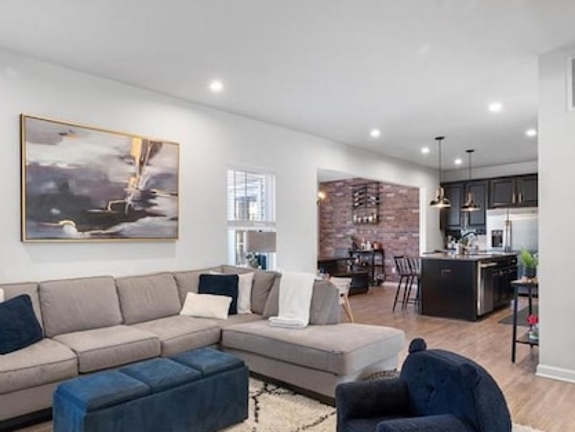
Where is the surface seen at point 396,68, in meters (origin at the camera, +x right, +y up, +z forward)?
(0.96, 1.34, 4.11)

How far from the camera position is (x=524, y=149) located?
8.29 m

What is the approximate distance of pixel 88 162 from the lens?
147 inches

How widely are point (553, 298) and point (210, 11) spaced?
143 inches

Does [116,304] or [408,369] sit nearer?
[408,369]

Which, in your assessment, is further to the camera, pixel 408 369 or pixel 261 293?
pixel 261 293

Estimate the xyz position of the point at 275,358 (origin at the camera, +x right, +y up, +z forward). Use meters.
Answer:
(-0.11, -1.12, 3.28)

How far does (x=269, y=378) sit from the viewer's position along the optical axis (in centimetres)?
349

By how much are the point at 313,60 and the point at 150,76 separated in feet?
5.04

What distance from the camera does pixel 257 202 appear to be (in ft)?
18.7

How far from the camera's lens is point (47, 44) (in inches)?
127

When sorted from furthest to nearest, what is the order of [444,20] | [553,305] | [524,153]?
[524,153], [553,305], [444,20]

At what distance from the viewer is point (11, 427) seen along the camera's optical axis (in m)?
2.43

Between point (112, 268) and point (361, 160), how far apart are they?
16.5ft

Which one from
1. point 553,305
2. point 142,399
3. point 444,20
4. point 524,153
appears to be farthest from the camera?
point 524,153

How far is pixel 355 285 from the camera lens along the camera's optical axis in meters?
8.98

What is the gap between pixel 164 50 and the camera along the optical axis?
3.46 m

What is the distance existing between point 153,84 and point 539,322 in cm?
423

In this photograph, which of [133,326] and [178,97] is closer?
[133,326]

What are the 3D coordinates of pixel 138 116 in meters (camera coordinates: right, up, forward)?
(-1.55, 1.02, 4.25)

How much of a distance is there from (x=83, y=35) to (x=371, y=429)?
3.29 m

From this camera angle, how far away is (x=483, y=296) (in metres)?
6.54

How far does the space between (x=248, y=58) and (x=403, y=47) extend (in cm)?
127
